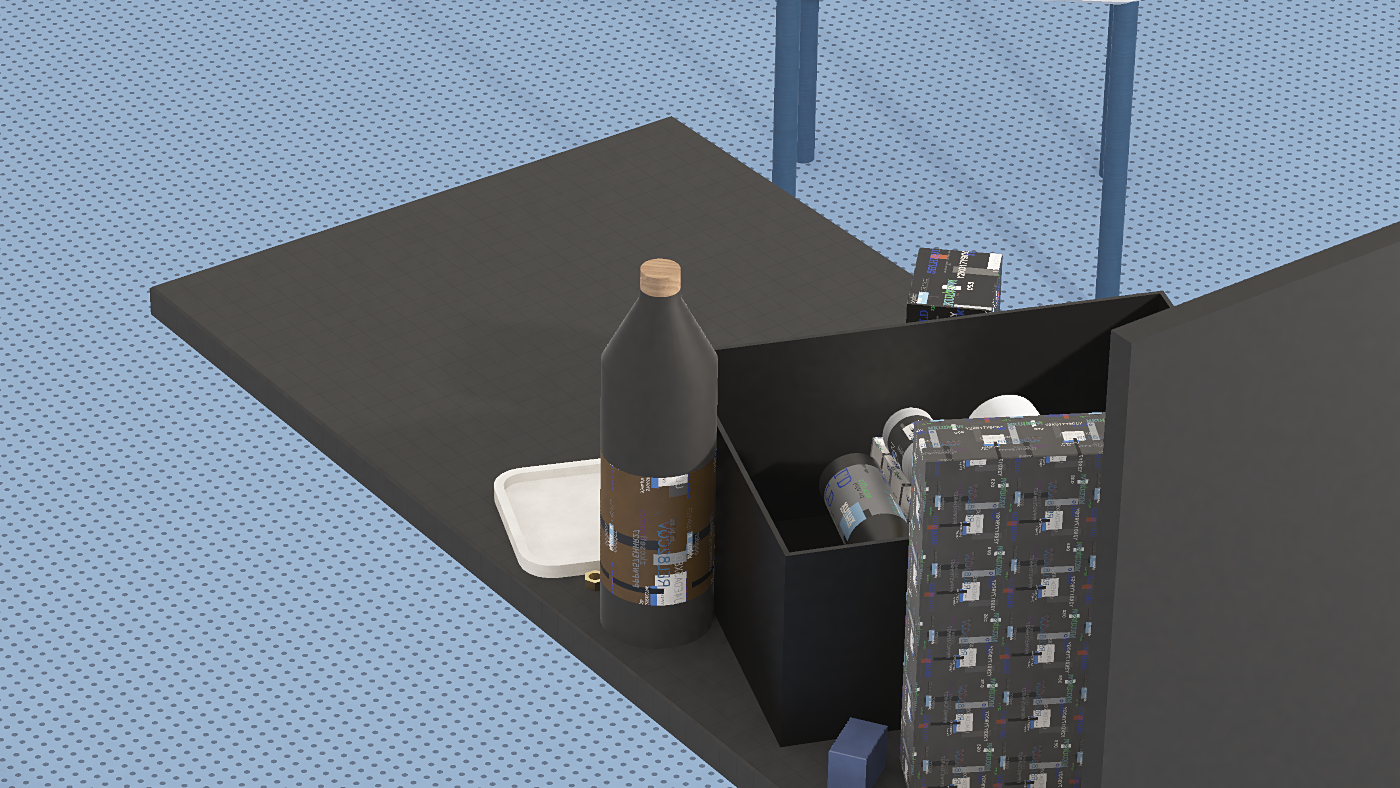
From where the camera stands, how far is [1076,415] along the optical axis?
138.22 inches

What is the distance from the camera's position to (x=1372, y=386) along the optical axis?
3243mm

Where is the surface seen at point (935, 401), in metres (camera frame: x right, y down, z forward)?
(0.187, 0.006, 3.909)

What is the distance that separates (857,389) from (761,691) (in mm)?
302

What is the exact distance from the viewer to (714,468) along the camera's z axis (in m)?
3.731

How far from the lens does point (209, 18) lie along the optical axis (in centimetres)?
639.9

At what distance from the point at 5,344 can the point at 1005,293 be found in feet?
3.848

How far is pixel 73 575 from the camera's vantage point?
5269mm

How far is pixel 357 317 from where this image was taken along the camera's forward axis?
420.1 cm

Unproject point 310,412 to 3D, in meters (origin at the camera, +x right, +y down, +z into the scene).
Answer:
(-0.322, 0.015, 4.067)

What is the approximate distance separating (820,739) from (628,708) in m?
1.409

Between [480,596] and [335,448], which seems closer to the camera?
[335,448]

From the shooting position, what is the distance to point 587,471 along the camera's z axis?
3.983m

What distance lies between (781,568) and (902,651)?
12.5 cm

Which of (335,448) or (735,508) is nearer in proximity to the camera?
(735,508)

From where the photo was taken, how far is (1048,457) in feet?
11.367

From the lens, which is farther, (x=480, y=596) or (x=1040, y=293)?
(x=1040, y=293)
